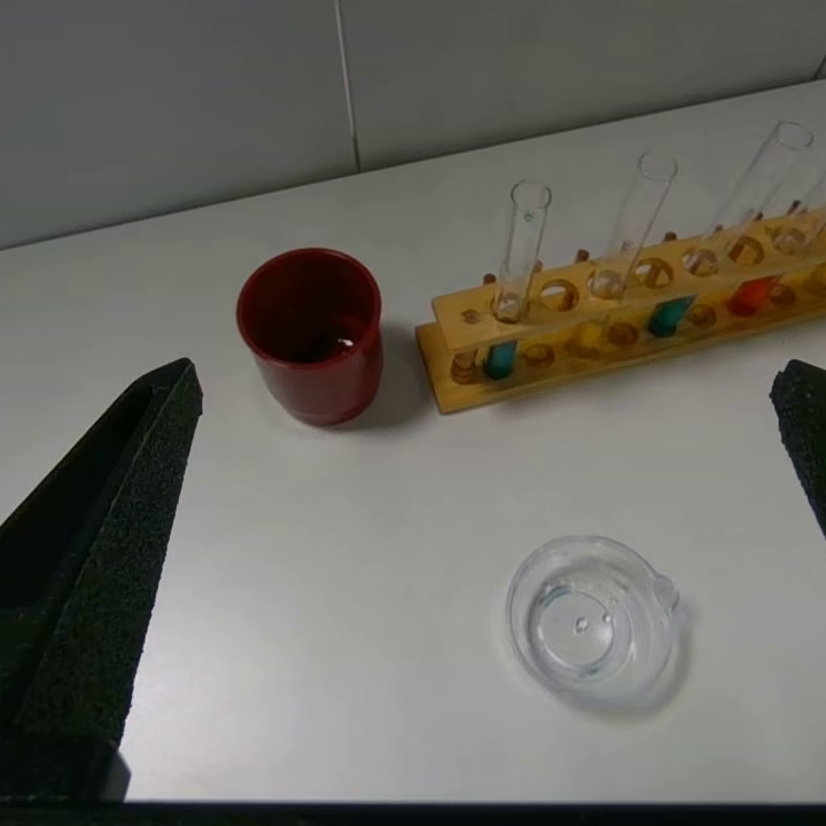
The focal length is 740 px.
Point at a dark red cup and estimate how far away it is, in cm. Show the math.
Position in the image: (310, 334)
Endpoints: (306, 248), (313, 424)
Size in pixels = sqrt((313 - 306)^2 + (424 - 248)^2) = 176 px
Real size: about 11.0 cm
Depth = focal length * real size / size in pixels = 740 * 11.0 / 176 = 46.2 cm
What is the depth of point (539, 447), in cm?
47.8
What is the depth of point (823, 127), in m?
0.60
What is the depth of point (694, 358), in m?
0.51
